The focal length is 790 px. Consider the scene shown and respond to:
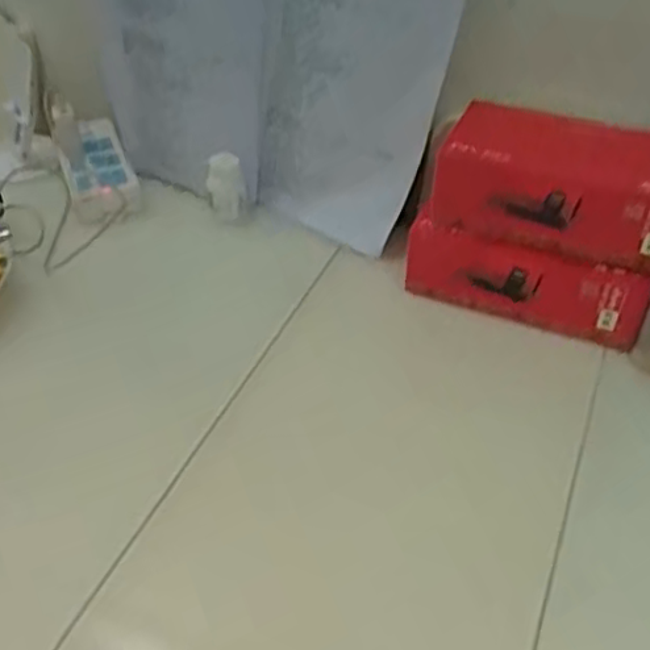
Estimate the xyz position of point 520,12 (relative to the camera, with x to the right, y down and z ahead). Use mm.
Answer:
(172, -275, 708)

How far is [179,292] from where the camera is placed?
95.9cm

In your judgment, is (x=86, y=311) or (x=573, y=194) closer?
(x=573, y=194)

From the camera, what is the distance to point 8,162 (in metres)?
0.977

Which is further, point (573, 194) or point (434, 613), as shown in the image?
point (434, 613)

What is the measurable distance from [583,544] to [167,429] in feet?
2.139

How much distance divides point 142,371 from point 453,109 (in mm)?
544

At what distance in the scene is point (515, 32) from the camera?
721 millimetres

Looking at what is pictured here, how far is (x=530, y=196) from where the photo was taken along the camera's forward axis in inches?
27.82

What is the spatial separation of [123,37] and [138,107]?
0.246ft

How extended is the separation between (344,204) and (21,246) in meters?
0.369

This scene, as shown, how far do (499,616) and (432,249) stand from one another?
0.386m

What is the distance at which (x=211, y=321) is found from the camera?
99.6 cm

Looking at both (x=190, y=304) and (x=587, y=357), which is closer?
(x=587, y=357)

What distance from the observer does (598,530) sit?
0.696 m

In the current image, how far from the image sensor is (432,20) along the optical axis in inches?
31.46

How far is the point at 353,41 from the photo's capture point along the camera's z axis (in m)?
0.787

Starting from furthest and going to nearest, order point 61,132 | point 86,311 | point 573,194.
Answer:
point 61,132, point 86,311, point 573,194

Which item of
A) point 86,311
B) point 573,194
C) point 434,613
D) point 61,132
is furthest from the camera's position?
point 61,132

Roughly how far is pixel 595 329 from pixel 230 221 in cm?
42.7

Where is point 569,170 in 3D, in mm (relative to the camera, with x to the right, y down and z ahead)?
(210, -133, 687)

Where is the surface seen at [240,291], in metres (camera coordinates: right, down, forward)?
(-0.105, -0.041, 0.978)

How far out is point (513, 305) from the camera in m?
0.780
